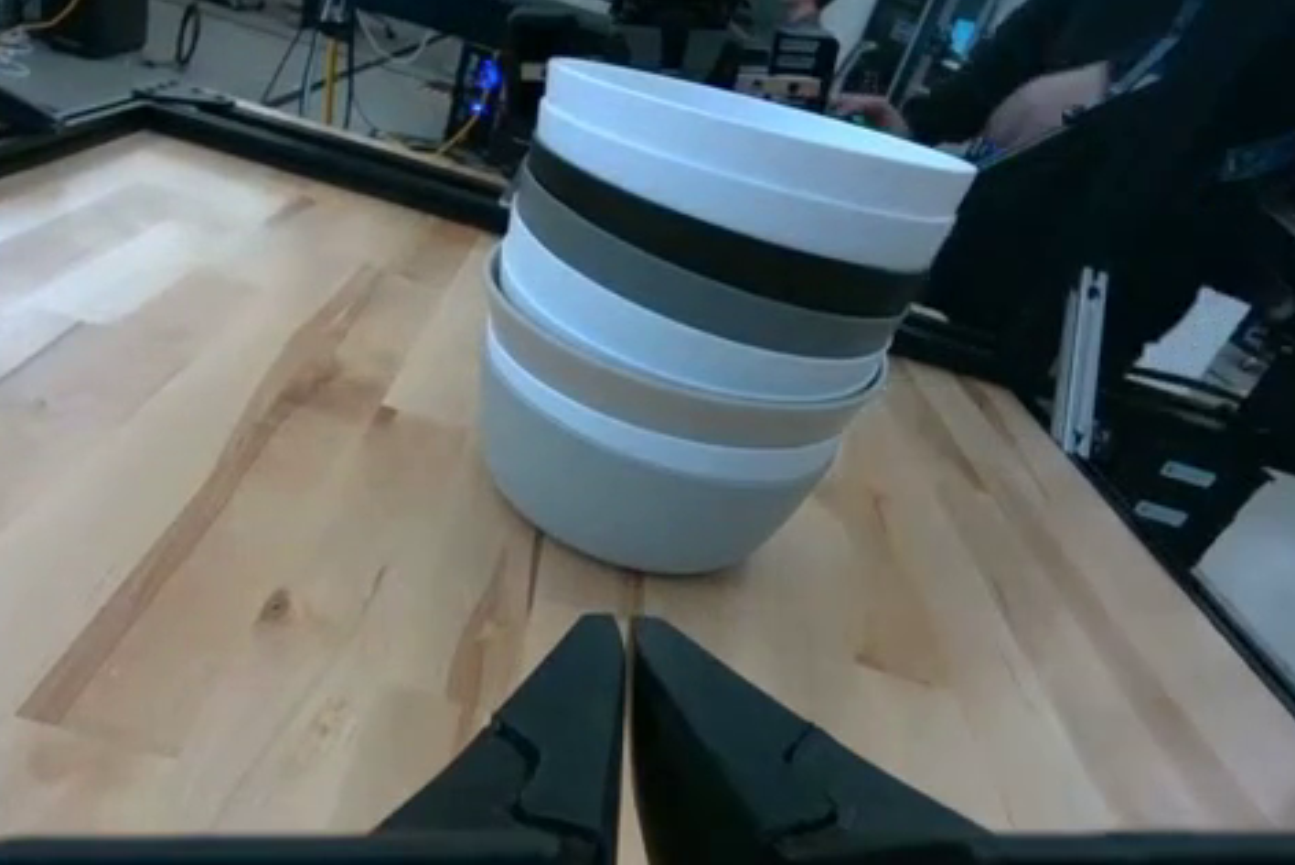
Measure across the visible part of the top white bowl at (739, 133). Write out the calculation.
Physical size ≈ 12.7 cm
Edges: (548, 85), (962, 194)
Apparent size = √((962 − 548)² + (194 − 85)²) = 428 px
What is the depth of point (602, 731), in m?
0.073
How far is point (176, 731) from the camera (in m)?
0.219
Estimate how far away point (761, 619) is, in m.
0.317
